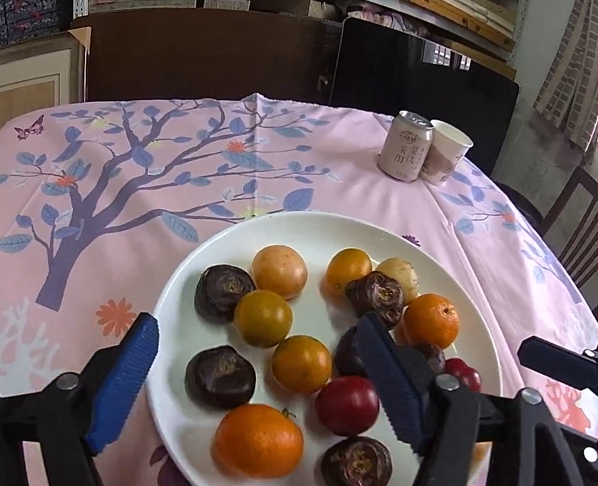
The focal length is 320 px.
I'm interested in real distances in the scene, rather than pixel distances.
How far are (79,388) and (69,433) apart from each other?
16mm

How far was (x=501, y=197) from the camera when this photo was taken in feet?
1.53

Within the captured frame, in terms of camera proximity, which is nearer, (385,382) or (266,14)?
(385,382)

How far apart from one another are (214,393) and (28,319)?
0.16 meters

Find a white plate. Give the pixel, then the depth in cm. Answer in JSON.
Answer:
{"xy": [474, 327], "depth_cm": 23.7}

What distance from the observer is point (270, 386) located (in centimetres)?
19.1

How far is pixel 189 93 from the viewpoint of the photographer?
3.182ft

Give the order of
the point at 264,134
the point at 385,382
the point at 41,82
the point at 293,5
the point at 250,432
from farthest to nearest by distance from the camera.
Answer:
the point at 293,5, the point at 41,82, the point at 264,134, the point at 250,432, the point at 385,382

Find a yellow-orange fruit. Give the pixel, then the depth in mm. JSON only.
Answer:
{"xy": [263, 318], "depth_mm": 184}

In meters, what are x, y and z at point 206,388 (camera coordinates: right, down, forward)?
(-0.049, 0.081, 0.157)

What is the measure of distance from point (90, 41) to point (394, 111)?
1128 millimetres

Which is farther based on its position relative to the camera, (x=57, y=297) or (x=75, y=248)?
(x=75, y=248)

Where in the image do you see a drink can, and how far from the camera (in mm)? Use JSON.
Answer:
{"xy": [406, 151], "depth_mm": 417}

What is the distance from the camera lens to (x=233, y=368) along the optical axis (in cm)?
17.1

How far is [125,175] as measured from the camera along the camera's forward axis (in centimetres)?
31.5

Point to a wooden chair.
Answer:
(594, 246)

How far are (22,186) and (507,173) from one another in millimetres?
1846

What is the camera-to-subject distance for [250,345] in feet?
0.62

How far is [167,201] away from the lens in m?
0.30

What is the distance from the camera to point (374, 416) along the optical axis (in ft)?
0.53

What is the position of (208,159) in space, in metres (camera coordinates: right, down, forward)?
(-0.111, -0.104, 0.378)
